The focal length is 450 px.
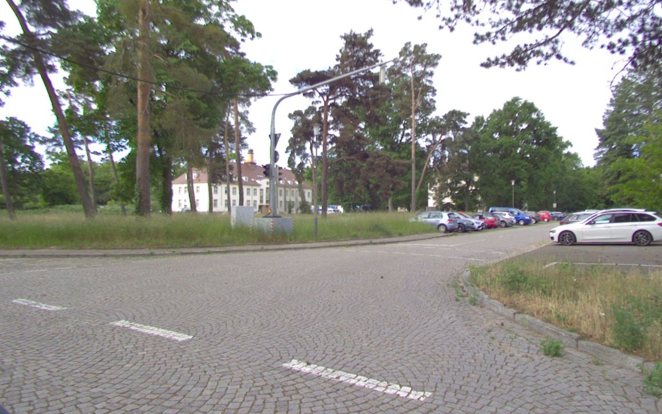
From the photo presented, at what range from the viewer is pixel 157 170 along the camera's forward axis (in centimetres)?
2851

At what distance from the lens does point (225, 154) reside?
71.3 meters

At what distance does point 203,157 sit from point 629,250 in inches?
769

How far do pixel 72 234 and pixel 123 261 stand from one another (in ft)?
13.6

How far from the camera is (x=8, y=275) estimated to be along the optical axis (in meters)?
11.2

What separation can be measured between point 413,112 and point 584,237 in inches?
1547

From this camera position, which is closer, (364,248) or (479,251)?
(479,251)

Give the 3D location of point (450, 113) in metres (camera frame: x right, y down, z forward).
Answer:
(21.19, -16.17, 78.17)

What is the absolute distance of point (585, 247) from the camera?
1920 cm

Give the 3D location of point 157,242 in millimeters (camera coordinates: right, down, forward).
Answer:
(-6772, 1353, 17907)

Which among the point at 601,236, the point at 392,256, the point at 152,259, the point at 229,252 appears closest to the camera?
the point at 392,256

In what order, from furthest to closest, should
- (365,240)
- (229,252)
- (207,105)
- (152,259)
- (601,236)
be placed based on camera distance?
(207,105), (365,240), (601,236), (229,252), (152,259)

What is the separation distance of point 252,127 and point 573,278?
53.8m

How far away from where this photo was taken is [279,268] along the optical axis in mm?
12078

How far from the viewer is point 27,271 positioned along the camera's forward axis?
12.2m

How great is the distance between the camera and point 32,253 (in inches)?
652

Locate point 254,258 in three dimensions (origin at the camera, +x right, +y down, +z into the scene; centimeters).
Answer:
(-254, 165, 1497)

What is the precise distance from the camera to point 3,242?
1771 cm

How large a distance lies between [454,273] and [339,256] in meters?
5.09

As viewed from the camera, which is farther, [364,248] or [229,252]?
[364,248]

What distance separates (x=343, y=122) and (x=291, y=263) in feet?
73.2

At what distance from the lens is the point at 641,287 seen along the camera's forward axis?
23.8ft

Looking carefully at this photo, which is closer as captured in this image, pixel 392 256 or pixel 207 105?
pixel 392 256
